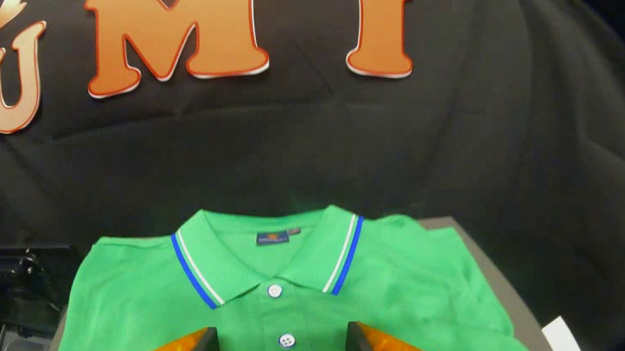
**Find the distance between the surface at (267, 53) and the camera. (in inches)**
About 21 in

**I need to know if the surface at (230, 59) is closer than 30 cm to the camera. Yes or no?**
No

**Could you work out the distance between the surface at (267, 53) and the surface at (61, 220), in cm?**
About 76 cm

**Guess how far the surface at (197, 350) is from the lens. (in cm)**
About 9 cm

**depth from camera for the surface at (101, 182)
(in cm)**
About 53 cm

